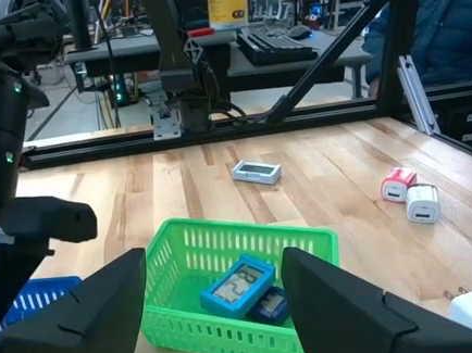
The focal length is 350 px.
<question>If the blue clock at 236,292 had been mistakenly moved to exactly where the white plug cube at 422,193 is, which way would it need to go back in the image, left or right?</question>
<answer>Left</answer>
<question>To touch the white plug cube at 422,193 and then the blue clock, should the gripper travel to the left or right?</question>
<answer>Left</answer>
